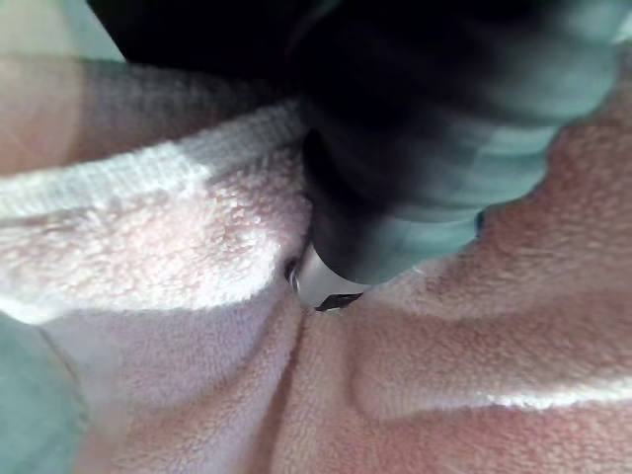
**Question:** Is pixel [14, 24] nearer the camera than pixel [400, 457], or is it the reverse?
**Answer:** Closer: pixel [400, 457]

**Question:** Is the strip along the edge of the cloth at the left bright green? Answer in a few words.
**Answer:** No, it's pale grey.

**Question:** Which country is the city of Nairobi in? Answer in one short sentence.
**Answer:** Nairobi is in Kenya.

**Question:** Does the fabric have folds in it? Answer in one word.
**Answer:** Yes

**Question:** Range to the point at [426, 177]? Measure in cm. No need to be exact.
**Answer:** That's 6cm.

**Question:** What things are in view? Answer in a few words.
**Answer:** Pink fuzzy fabric, a dark ribbed gripper part

